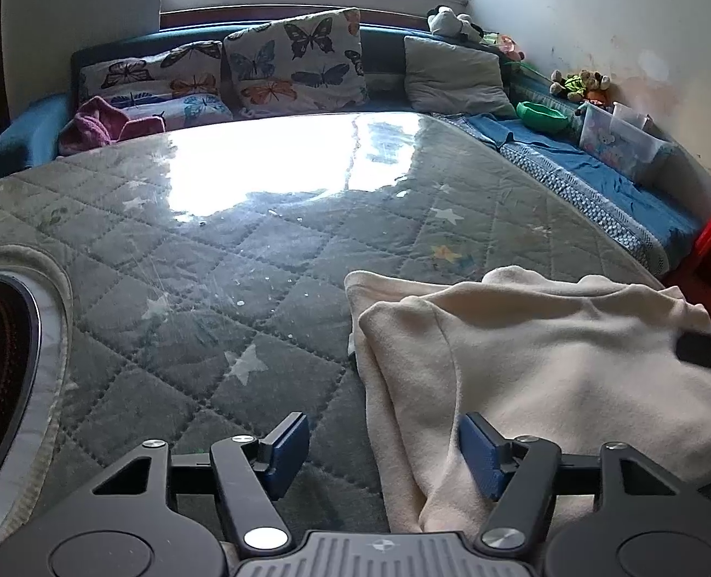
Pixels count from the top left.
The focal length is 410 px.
Prompt: In this picture, how far from the camera is the surface at column 131, row 174?
A: 53 centimeters
B: 36 centimeters
Response: B

Prompt: How far off is the surface at column 705, row 365 from whoever took this picture?
A: 20 centimeters
B: 45 centimeters
C: 99 centimeters
D: 217 centimeters
Response: A

Prompt: Need depth of the surface at column 93, row 225 from the camera.
A: 62 centimeters
B: 29 centimeters
Response: B

Prompt: in the picture how much farther away the surface at column 300, row 145 is than the surface at column 567, row 332
A: 22 centimeters
B: 57 centimeters
C: 35 centimeters
D: 13 centimeters
Response: A

